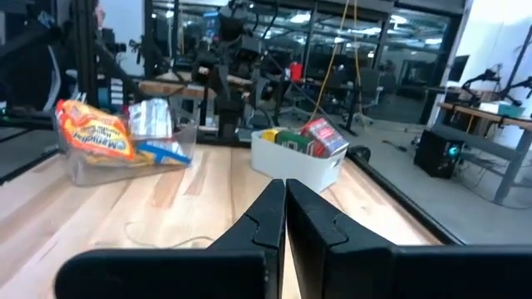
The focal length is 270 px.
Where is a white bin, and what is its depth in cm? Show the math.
Pixel: (279, 162)
Edge pixels: (252, 153), (339, 172)
Span in the image = sqrt((339 - 252)^2 + (172 - 153)^2) = 89 px
Physical span ≈ 19.8 cm
Distance from the camera = focal length * physical span / span in the image = 270 * 19.8 / 89 = 60.1 cm
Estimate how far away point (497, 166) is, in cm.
310.4
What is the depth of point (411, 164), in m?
3.562
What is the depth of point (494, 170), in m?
3.079
